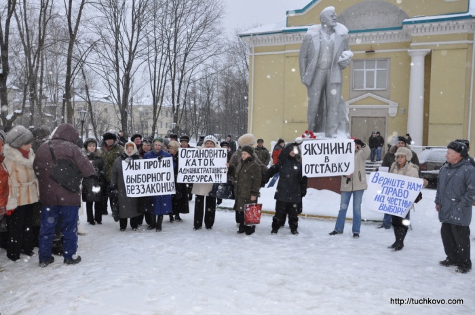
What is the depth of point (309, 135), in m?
10.445
